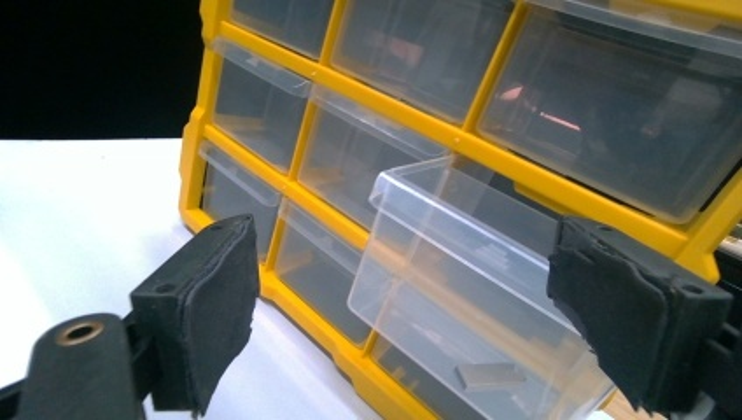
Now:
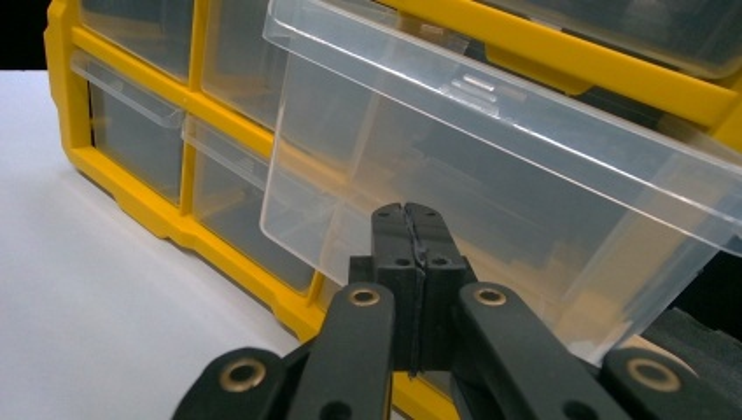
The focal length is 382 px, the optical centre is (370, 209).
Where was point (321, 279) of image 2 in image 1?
[375, 336]
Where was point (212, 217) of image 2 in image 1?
[288, 274]
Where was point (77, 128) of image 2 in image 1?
[192, 195]
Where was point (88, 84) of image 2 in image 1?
[207, 164]
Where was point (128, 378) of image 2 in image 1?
[225, 401]
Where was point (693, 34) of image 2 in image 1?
[659, 194]
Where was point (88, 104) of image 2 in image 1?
[203, 177]
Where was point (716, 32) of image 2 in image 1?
[674, 195]
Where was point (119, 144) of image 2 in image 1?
[223, 209]
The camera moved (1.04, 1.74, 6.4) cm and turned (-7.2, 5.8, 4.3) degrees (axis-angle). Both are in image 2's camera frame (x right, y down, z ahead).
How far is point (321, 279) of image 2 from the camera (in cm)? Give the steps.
In image 1: (375, 336)
Lens distortion: small
With the camera's turn undone = (375, 336) rotated by (7.2, -5.8, -4.3) degrees = (344, 286)
Shift in x = 344 - 321 = 23 px
Pixels from centre = 344 - 370 = -26 px
Depth = (focal length * move right - pixels from centre * move ahead) / shift = (382 * 1.04 - (-26) * 6.4) / 23 = (397.28 - (-166.4)) / 23 = 563.68 / 23 = 24.5 cm
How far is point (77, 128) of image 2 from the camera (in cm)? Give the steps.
In image 1: (192, 195)
Lens distortion: small
With the camera's turn undone = (192, 195) rotated by (7.2, -5.8, -4.3) degrees = (138, 160)
Shift in x = 138 - 77 = 61 px
Pixels from centre = 138 - 370 = -232 px
Depth = (focal length * move right - pixels from centre * move ahead) / shift = (382 * 1.04 - (-232) * 6.4) / 61 = (397.28 - (-1484.8)) / 61 = 1882.08 / 61 = 30.9 cm
